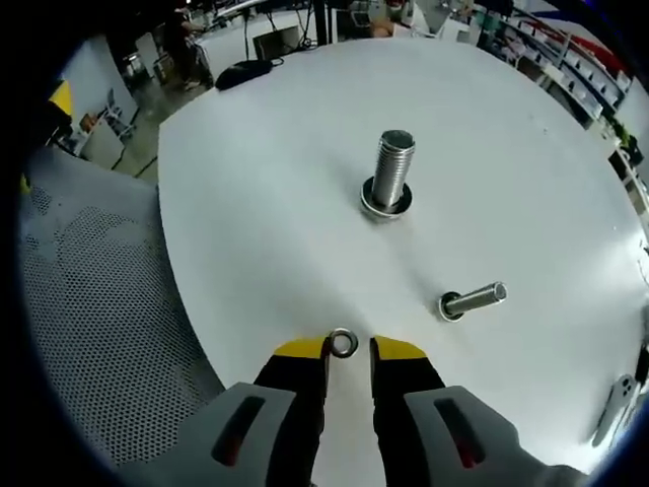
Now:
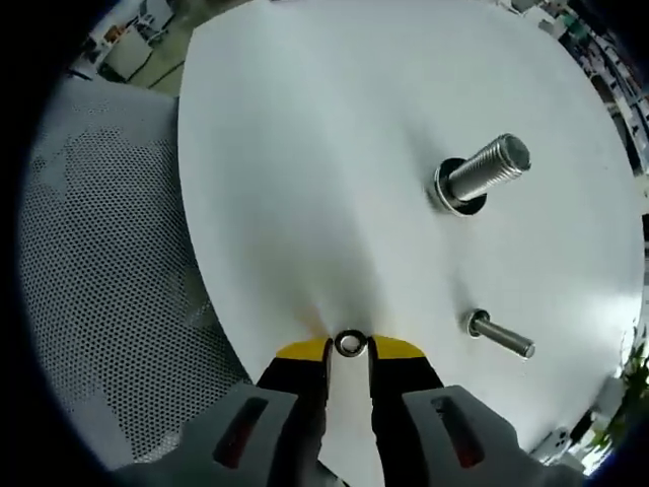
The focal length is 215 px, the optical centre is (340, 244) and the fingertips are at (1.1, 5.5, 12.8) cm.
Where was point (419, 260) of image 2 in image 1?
[369, 265]
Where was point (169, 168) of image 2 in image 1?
[157, 251]
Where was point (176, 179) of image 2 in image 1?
[164, 254]
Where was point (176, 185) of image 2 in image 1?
[164, 258]
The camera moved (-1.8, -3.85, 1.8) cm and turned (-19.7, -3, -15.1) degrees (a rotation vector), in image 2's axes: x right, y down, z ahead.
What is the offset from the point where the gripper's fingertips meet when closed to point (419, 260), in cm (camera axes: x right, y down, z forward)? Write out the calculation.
Match in image 1: (369, 265)
Lens distortion: small
Without the rotation = (369, 265) rotated by (19.7, 3, 15.1) degrees = (384, 199)
Disparity in y = 199 - 260 = -61 px
Pixels from centre = 199 - 244 = -45 px
Depth = (focal length · move down - pixels from centre · move ahead) / disparity = (215 · (-3.85) - (-45) · 1.8) / (-61) = (-827.75 - (-81)) / (-61) = -746.75 / (-61) = 12.2 cm
Right of the camera ≈ 4.7 cm
Down from the camera ≈ 0.9 cm
Offset = (right, down, depth) - fingertips = (4.7, 0.9, 12.2) - (1.1, 5.5, 12.8) = (3.6, -4.6, -0.6) cm
If I closed now, would that point be between the fingertips? no
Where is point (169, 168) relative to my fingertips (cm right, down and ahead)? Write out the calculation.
Match in image 1: (157, 251)
Lens distortion: too large to triangulate
Depth ≈ 13.7 cm
Right of the camera ≈ -15.1 cm
Down from the camera ≈ -6.7 cm
Offset = (right, down, depth) - fingertips = (-15.1, -6.7, 13.7) - (1.1, 5.5, 12.8) = (-16.2, -12.2, 0.9) cm
If I closed now, would that point be between the fingertips? no
